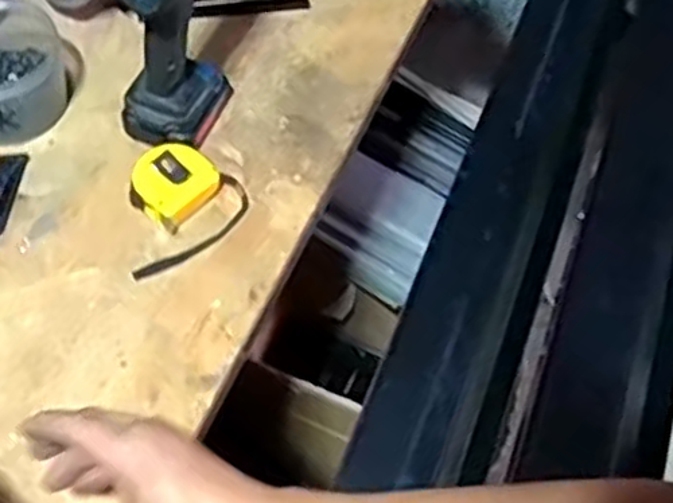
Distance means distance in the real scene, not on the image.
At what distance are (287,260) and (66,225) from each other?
188 millimetres

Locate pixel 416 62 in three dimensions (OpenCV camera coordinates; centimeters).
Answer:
(19.7, -47.9, 220.7)

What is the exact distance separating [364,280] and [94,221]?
1.897 ft

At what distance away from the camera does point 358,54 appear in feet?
2.792

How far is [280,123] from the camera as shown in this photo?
79.0 centimetres

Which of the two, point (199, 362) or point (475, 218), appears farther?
point (475, 218)

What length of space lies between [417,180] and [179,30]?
66.2 centimetres

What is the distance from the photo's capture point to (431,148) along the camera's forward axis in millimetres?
1324

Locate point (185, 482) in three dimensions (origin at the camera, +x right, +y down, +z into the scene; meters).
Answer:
(-0.080, 0.120, 0.455)

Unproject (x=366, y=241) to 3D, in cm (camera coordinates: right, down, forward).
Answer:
(3.8, -1.6, 122.1)

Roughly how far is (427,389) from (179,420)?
180 millimetres

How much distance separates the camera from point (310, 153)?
77.4cm

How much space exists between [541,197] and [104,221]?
38.1 centimetres

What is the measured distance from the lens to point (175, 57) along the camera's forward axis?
2.263ft

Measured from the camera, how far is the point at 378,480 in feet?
2.034

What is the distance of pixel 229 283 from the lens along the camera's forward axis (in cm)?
68.9

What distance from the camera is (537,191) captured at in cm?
79.7

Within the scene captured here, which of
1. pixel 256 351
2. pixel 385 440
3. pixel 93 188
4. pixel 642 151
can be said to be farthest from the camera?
pixel 256 351

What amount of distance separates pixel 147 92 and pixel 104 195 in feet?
0.318

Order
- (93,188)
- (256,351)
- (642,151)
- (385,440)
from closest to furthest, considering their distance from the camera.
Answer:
(385,440)
(93,188)
(642,151)
(256,351)

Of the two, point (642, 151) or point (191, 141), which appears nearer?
point (191, 141)

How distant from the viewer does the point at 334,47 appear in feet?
2.821
